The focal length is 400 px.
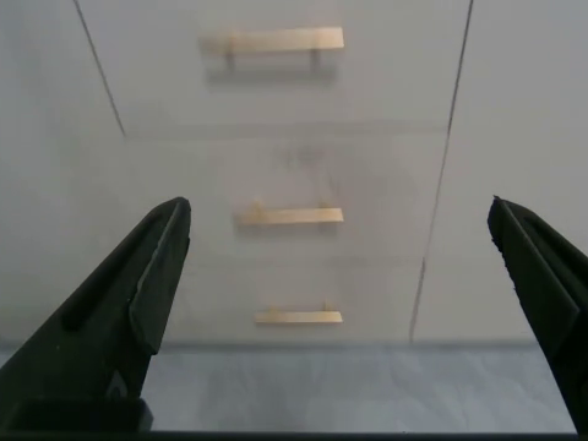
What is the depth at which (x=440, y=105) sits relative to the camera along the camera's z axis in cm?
45.7

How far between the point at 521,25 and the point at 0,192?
0.703 m

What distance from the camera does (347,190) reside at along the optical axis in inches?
21.55

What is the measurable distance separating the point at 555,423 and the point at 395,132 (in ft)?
1.934

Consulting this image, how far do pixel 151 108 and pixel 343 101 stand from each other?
22.7 cm

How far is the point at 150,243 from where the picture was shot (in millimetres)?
102

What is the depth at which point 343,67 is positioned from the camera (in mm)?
434

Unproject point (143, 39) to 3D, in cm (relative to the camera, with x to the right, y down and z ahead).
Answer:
(-15.7, -19.0, 42.6)

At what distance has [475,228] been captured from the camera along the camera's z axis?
0.584 metres

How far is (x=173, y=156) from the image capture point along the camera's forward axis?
1.721 feet

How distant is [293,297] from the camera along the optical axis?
713 millimetres

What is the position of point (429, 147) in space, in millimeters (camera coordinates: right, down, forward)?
(171, -92, 496)

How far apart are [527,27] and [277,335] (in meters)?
0.658

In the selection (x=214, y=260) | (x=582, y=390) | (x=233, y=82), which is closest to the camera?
(x=582, y=390)

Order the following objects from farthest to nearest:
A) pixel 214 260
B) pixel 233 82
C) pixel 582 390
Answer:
pixel 214 260 → pixel 233 82 → pixel 582 390

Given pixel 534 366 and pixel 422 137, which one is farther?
pixel 534 366

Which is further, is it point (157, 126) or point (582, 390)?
point (157, 126)

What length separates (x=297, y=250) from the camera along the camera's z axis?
2.071 ft

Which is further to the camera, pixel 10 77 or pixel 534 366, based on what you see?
pixel 534 366

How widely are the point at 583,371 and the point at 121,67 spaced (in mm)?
488

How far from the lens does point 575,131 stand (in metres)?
0.469

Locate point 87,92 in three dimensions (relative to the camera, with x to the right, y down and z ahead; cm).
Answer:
(-23.8, -14.8, 47.2)

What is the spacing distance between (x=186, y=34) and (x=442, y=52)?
0.270m
